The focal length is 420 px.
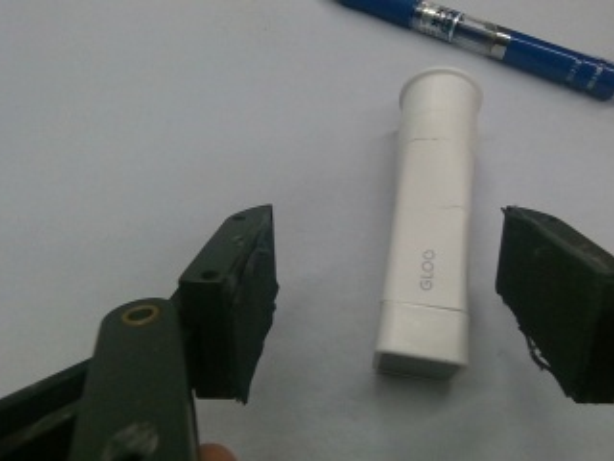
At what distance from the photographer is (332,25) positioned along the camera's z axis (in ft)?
0.61

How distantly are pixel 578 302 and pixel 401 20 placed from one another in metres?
0.15

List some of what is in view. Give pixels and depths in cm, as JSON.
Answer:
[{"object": "glue stick", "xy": [430, 241], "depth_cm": 9.9}]

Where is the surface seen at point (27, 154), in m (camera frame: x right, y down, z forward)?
(-0.100, -0.027, 0.159)

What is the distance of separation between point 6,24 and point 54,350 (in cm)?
17.6

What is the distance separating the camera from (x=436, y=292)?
92 mm

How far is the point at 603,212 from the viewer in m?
0.12

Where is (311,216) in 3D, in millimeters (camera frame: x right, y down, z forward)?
(2, -5, 131)

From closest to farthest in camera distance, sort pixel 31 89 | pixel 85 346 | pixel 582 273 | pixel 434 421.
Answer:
pixel 582 273, pixel 434 421, pixel 85 346, pixel 31 89

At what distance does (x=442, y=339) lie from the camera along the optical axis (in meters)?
0.09

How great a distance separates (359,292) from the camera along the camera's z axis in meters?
0.12

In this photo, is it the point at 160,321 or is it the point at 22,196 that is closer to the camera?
the point at 160,321

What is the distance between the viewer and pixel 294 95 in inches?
6.41

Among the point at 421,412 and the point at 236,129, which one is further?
the point at 236,129

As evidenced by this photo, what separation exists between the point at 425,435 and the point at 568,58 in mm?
142

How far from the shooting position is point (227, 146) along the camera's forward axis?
0.15 meters

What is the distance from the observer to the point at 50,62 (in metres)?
0.19

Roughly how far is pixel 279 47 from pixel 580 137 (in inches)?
4.93
